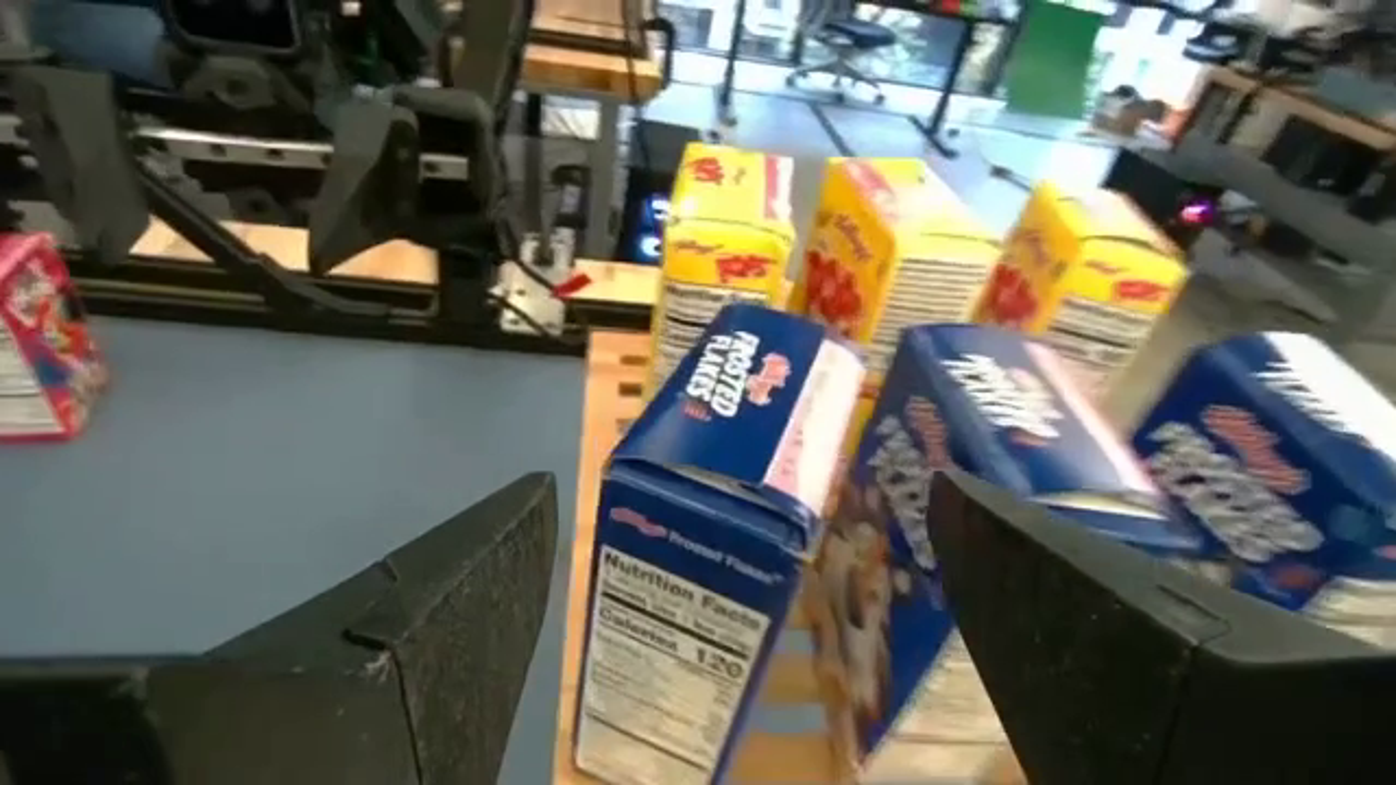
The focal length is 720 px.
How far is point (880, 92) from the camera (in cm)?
433.9
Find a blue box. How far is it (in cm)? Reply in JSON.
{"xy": [1268, 428], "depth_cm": 18.9}
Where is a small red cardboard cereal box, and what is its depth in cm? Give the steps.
Pixel: (51, 358)
Edge pixels: (53, 245), (53, 439)
Size in pixels = 439 − 245 = 194 px
Physical size ≈ 12.8 cm
Distance = focal length × physical size ÷ size in pixels = 720 × 12.8 ÷ 194 = 47.5 cm
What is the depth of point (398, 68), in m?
0.392
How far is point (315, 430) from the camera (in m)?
0.521
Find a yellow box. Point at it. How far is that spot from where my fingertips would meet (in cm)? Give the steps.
Where the fingertips would meet: at (761, 511), depth ≈ 10.9 cm
Yellow box: at (1087, 280), depth ≈ 26.5 cm
Ahead = object depth − fingertip depth = 26.5 − 10.9 = 15.6 cm
Right of the fingertips ≈ 13.7 cm
Down from the fingertips ≈ -5.9 cm
Total distance = √(ahead² + right² + down²) = √(15.6² + 13.7² + (-5.9)²) = 21.6 cm
